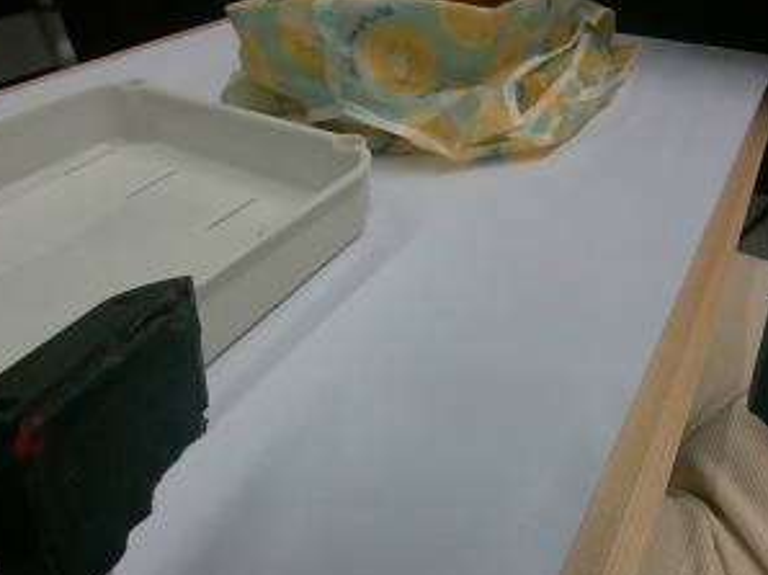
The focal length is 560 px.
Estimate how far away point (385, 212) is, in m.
0.30
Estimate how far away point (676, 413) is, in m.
0.20
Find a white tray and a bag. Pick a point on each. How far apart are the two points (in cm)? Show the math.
White tray: at (135, 184), depth ≈ 31.6 cm
Bag: at (467, 81), depth ≈ 33.8 cm
Gap across the image ≈ 20.1 cm
Depth gap = 33.8 - 31.6 = 2.2 cm
Straight-line distance = √(gap across the image² + depth gap²) = √(20.1² + 2.2²) = 20.2 cm
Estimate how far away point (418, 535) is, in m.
0.16
